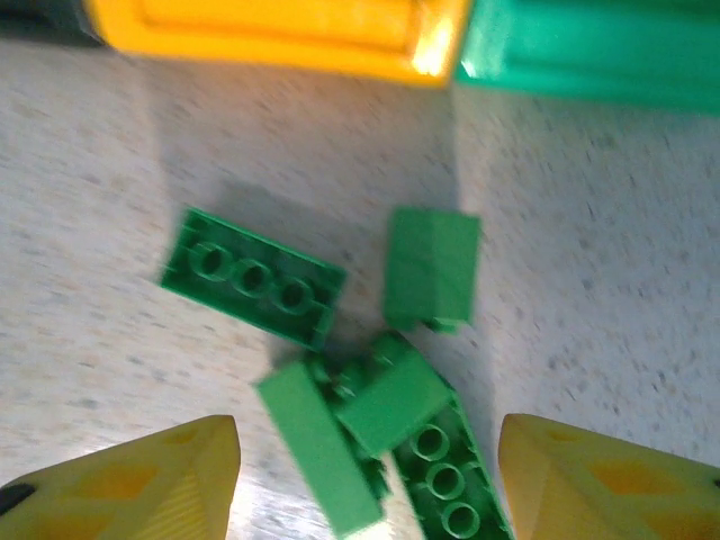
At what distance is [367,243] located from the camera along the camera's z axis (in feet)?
0.604

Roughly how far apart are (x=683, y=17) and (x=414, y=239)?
0.111 meters

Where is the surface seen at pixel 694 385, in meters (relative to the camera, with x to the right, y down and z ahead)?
(0.143, 0.048, 0.187)

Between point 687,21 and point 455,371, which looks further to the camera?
point 455,371

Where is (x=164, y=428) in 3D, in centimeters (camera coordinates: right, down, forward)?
(-8.2, 6.4, 18.2)

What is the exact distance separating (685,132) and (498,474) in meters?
0.167

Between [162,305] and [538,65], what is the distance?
16.9cm

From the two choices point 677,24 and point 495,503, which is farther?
point 495,503

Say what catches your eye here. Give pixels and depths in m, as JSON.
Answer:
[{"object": "green bricks", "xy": [250, 278], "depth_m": 0.164}]

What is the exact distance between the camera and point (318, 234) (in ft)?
0.602

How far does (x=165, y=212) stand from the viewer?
0.598 feet

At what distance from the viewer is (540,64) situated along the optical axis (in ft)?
0.486

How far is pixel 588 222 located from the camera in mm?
186

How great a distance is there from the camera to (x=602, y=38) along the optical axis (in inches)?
5.63

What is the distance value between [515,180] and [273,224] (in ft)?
0.339

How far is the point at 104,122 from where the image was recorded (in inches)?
7.14

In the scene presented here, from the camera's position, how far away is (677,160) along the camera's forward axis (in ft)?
0.614
